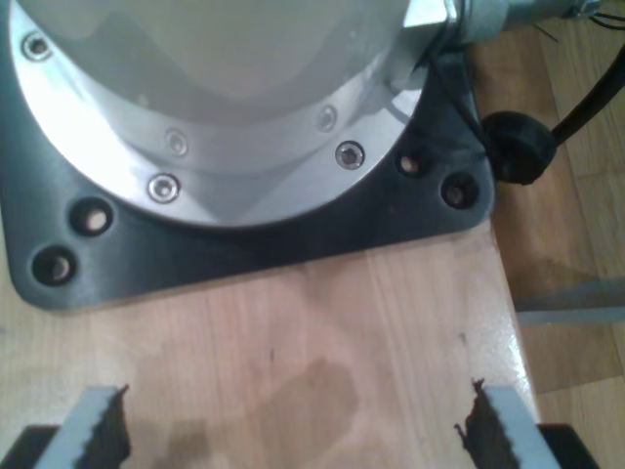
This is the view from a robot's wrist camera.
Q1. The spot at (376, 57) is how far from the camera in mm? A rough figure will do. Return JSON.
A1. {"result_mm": 94}

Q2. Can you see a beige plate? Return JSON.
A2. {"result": false}

